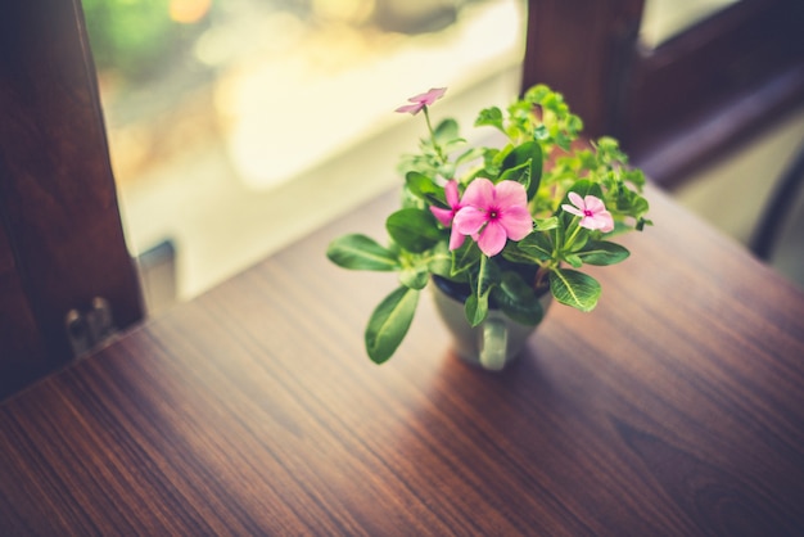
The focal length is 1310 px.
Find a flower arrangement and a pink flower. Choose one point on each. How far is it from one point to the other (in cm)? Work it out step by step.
Flower arrangement: pixel (500, 216), depth ≈ 65.5 cm
Pink flower: pixel (493, 215), depth ≈ 65.6 cm
Difference across the image ≈ 0.3 cm
Depth difference = 65.6 - 65.5 = 0.1 cm
Straight-line distance = √(difference across the image² + depth difference²) = √(0.3² + 0.1²) = 0.3 cm
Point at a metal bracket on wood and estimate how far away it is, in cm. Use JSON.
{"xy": [89, 326], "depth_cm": 83.2}
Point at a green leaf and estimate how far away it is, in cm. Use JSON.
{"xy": [391, 324], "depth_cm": 71.4}
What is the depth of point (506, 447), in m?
0.750
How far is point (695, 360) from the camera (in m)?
0.795
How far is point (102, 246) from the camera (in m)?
0.810
